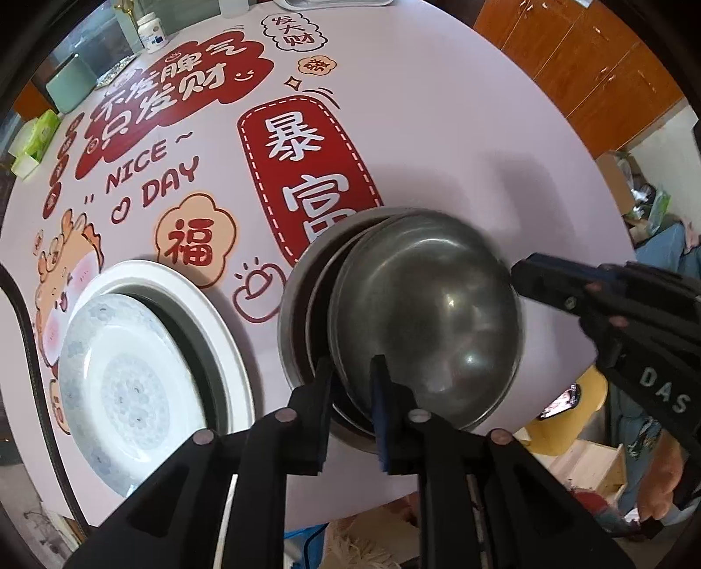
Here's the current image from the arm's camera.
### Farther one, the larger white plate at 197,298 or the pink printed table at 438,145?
It would be the pink printed table.

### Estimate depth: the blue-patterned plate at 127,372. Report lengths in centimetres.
About 15.9 cm.

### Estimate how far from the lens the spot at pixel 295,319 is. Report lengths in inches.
Roughly 5.6 in from the viewpoint.

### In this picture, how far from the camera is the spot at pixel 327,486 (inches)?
6.8 in from the camera.

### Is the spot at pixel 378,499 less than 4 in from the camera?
no

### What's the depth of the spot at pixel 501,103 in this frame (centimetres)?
Maybe 26.3 cm.

